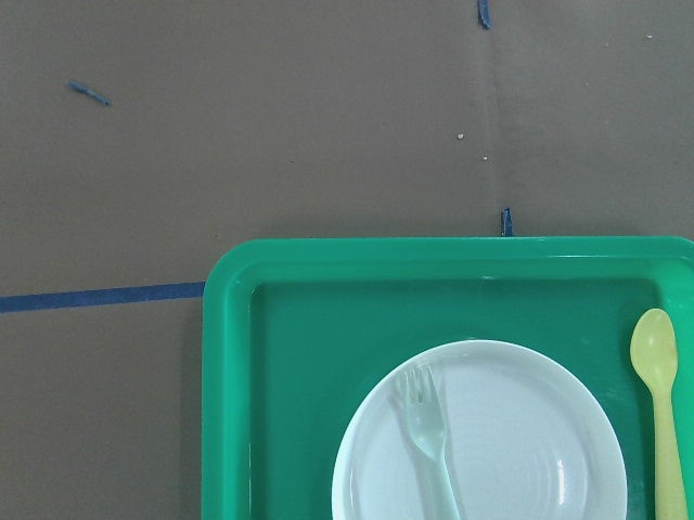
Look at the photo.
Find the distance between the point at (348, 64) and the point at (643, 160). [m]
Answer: ~0.224 m
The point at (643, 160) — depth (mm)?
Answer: It's about 364 mm away.
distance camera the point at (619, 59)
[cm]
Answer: About 37.0 cm from the camera.
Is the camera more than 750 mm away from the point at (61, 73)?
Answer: No
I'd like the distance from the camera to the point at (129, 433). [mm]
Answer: I'd say 319 mm.
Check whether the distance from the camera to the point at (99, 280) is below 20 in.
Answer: Yes
